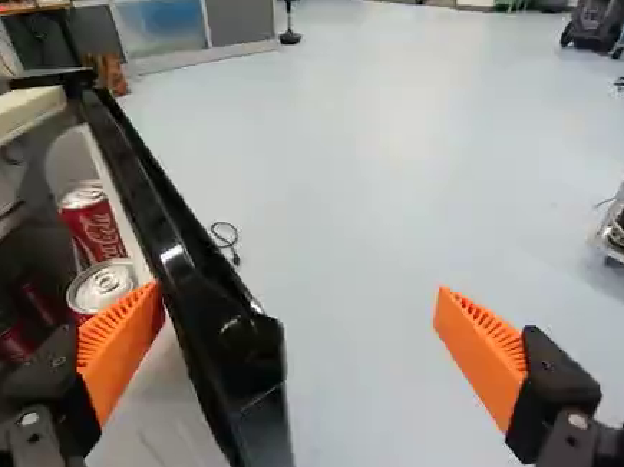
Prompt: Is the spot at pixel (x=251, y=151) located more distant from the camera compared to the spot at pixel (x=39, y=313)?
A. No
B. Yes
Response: B

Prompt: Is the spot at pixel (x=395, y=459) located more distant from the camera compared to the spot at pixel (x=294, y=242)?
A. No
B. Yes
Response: A

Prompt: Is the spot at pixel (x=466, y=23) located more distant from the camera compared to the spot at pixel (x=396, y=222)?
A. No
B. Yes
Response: B

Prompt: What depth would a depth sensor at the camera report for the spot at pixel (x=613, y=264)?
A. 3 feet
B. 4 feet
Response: B

